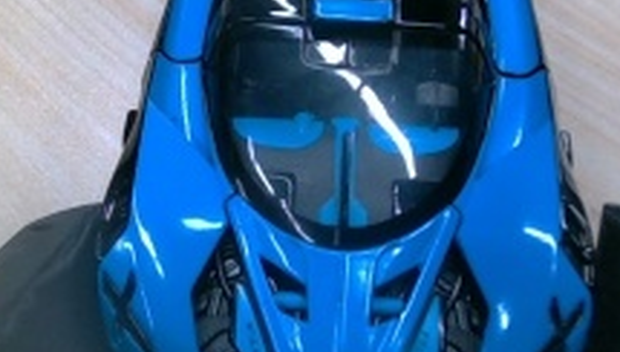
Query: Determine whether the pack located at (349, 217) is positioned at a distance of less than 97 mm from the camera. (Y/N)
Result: I'd need a view that shows the pack, and this one doesn't.
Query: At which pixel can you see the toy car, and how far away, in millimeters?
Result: (347, 206), 77 mm
